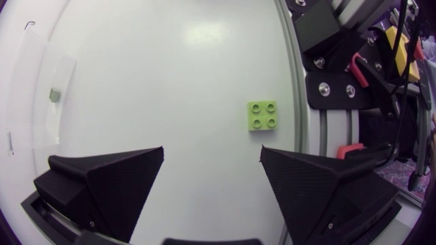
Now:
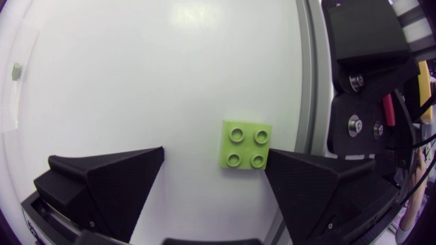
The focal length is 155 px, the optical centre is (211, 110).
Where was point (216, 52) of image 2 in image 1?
[233, 64]
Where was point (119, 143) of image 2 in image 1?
[177, 130]
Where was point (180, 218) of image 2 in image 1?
[224, 180]
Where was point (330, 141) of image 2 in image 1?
[309, 101]
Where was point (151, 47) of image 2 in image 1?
[191, 65]
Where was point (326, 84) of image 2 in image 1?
[301, 68]
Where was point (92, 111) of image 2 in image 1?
[152, 113]
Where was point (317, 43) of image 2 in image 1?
[293, 45]
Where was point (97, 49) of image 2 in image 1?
[148, 70]
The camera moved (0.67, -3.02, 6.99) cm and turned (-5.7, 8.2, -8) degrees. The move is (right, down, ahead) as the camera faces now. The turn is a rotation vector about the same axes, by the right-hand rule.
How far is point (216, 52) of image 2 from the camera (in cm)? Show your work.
Match in image 1: (233, 64)
Lens distortion: small
Corrected for the turn = (233, 64) rotated by (5.7, -8.2, 8) degrees = (218, 49)
Disparity in y = 49 - 52 = -3 px, too small to triangulate
Depth by eye ~ 11.3 cm
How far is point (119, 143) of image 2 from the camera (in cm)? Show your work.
Match in image 1: (177, 130)
Lens distortion: too large to triangulate
Depth by eye ~ 11.3 cm
